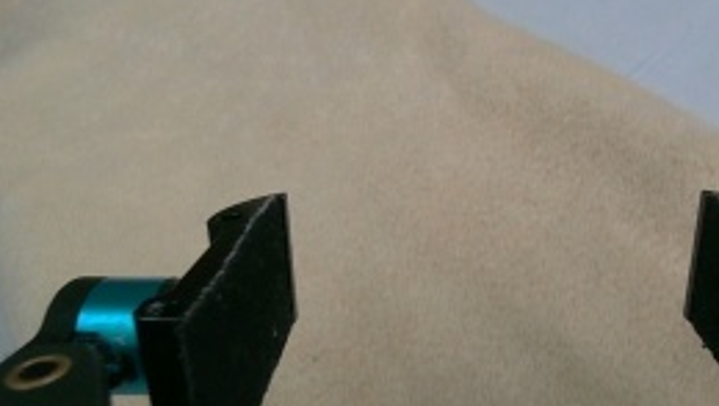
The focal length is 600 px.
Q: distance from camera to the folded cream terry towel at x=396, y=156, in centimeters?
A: The camera is 18 cm from the folded cream terry towel at x=396, y=156.
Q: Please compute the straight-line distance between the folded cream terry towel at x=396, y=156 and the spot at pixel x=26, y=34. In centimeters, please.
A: Somewhere around 19 cm.
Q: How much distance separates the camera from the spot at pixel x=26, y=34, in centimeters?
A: About 28 cm.
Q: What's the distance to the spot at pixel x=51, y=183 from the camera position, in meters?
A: Its depth is about 0.20 m.
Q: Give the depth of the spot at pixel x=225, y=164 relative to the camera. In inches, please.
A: Approximately 8 in.
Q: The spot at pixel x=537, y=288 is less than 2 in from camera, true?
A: no
